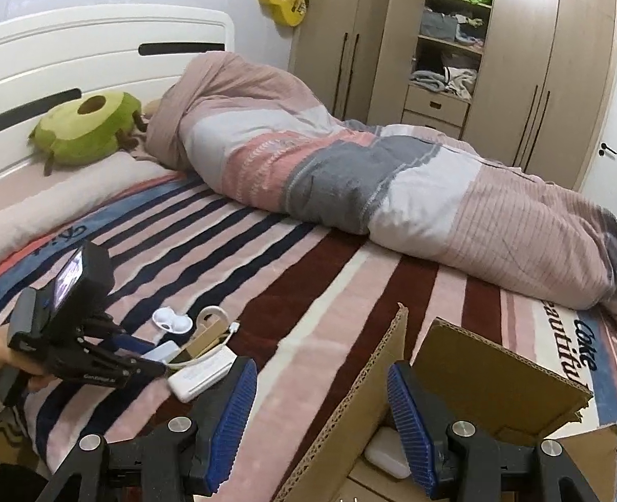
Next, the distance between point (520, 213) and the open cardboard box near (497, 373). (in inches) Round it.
Around 19 in.

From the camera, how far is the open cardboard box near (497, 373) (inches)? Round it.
It's 7 in away.

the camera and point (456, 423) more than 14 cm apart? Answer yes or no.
no

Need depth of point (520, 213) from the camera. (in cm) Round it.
Roughly 52 cm.

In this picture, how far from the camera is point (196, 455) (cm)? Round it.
Looks like 6 cm.

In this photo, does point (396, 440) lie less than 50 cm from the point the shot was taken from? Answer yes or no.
yes

